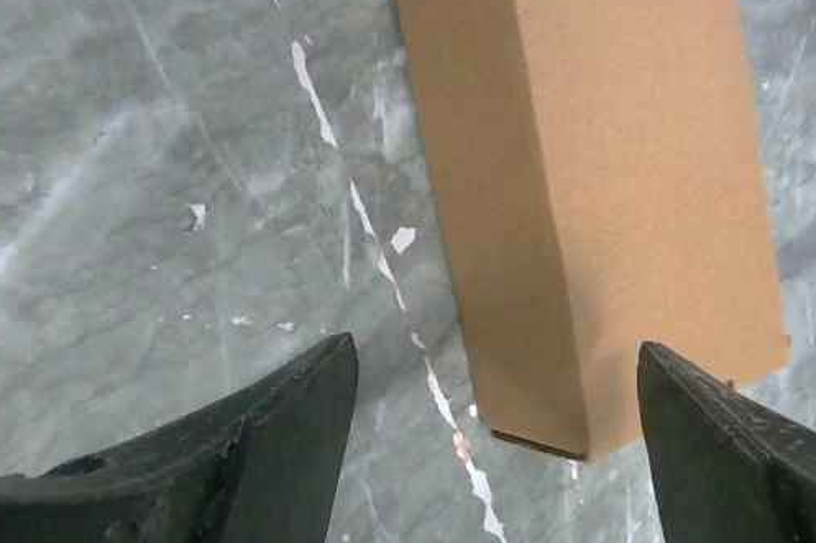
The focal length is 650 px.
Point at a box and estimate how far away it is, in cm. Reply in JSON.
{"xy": [572, 18], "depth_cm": 16.5}
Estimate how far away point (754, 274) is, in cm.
20.4
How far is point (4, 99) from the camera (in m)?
0.14
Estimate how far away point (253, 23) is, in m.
0.17
